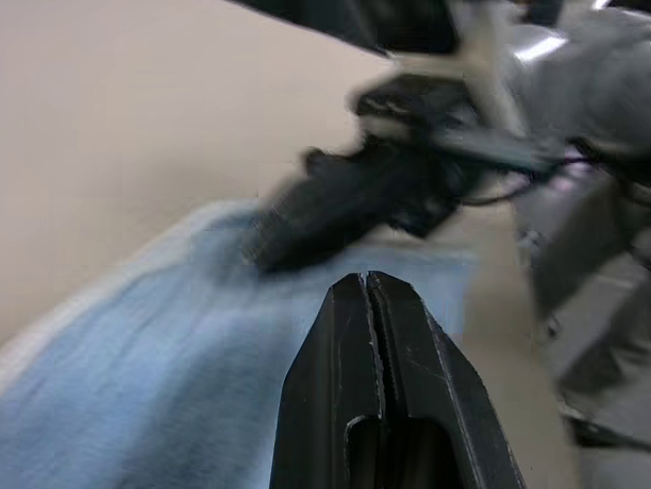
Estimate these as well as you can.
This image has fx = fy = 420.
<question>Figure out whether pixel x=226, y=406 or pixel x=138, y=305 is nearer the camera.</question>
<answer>pixel x=226, y=406</answer>
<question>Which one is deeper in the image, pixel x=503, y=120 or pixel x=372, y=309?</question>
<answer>pixel x=503, y=120</answer>
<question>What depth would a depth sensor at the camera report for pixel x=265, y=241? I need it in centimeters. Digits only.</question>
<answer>15.0</answer>
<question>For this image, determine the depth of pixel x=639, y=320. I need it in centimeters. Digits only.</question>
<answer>86.3</answer>
